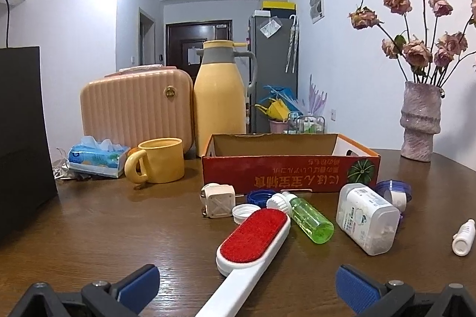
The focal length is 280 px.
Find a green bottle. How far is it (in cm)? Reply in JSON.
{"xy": [310, 219], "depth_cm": 35.0}
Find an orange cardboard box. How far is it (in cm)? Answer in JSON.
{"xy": [320, 163], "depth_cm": 47.1}
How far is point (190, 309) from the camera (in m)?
0.242
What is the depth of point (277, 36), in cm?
282.7
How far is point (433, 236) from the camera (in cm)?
34.6
